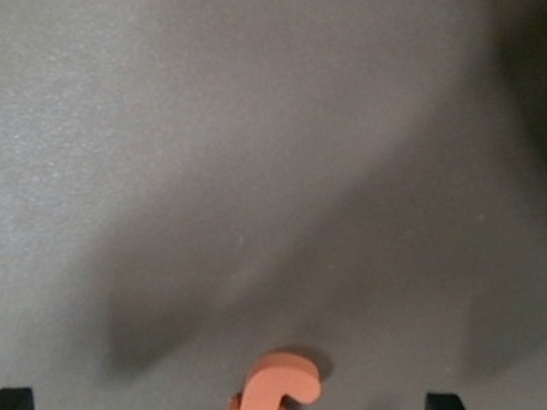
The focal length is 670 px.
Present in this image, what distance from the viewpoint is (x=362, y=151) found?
0.162 metres

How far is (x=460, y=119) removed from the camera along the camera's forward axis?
0.159 meters

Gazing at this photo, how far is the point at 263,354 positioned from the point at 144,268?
38 millimetres

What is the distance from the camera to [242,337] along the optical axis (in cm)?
17.5

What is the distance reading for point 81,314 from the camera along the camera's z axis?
17.4cm

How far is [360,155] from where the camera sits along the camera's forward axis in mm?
162

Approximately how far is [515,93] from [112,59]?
0.318ft

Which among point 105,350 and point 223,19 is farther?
point 105,350

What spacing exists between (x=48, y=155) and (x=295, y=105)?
6.2cm

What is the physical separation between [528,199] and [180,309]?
92 mm

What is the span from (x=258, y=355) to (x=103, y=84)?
79 millimetres

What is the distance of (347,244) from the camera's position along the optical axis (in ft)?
0.550

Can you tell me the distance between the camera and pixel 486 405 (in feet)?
0.583

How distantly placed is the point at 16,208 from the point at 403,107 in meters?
0.100

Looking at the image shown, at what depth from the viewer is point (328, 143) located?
16.1cm

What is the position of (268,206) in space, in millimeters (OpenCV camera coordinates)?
(-1, 0, 166)

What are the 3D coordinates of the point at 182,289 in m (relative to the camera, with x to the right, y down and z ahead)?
(-0.023, 0.021, 0.172)

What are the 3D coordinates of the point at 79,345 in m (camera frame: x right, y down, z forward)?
(-0.051, 0.037, 0.176)

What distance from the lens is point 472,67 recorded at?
0.156 m
